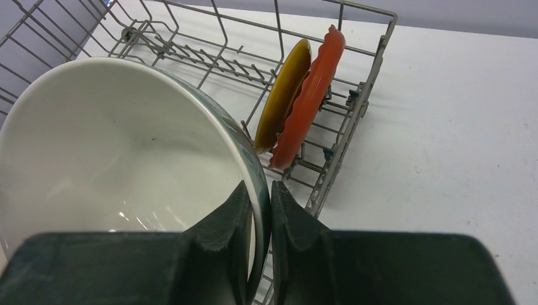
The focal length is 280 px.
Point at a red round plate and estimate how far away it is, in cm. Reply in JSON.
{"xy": [316, 82], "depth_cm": 23.6}
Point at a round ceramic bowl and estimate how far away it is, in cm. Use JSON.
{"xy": [127, 155], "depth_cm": 17.9}
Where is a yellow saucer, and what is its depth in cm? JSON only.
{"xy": [286, 87], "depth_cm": 28.0}
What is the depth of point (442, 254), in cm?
3.2
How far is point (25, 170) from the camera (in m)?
0.153
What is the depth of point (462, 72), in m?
0.438
